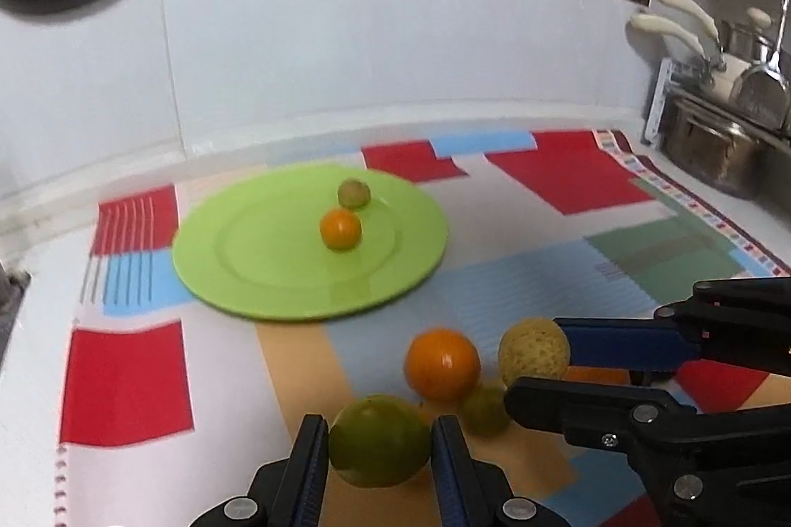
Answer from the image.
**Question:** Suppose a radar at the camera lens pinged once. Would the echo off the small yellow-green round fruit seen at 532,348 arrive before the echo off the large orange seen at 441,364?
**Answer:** yes

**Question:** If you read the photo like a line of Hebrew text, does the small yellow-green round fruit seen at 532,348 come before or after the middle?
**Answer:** before

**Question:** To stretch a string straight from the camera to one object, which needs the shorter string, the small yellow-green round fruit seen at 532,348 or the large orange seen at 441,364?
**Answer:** the small yellow-green round fruit

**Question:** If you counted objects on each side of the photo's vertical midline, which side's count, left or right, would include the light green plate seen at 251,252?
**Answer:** left

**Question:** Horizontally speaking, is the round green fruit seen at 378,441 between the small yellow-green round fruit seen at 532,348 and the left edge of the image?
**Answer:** yes

